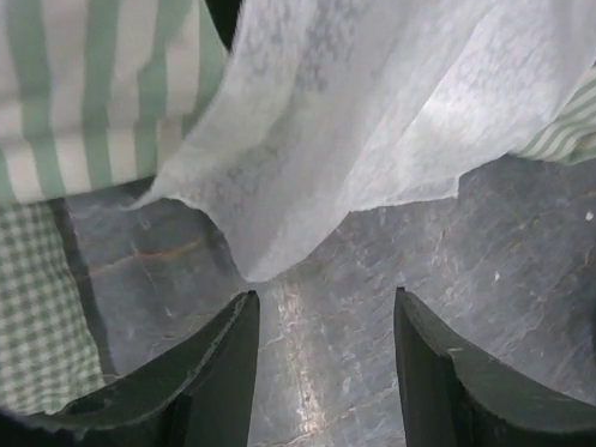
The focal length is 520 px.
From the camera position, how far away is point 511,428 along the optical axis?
0.180 feet

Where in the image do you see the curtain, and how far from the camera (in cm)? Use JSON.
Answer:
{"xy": [392, 95], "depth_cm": 18.3}

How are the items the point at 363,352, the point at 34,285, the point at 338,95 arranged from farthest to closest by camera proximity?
the point at 363,352, the point at 34,285, the point at 338,95

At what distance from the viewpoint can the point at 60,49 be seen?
13.1 cm

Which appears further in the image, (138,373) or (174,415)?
(138,373)

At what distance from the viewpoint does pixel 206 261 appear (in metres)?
0.279

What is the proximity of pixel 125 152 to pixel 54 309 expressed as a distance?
0.073 metres

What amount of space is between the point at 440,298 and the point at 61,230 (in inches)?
8.66

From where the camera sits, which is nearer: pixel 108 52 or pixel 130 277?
pixel 108 52

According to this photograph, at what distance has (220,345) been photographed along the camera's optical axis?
101 mm

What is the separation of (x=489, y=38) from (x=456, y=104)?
0.117 ft

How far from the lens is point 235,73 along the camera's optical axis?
15.9cm

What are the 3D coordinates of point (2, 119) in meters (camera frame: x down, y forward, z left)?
(-0.031, 0.159, 0.087)

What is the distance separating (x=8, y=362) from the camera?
207 mm

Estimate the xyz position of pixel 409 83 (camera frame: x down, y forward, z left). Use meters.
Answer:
(-0.049, 0.181, -0.039)

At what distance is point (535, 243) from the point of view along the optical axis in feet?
1.156

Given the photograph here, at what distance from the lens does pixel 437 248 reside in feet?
1.069

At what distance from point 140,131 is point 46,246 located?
74 mm
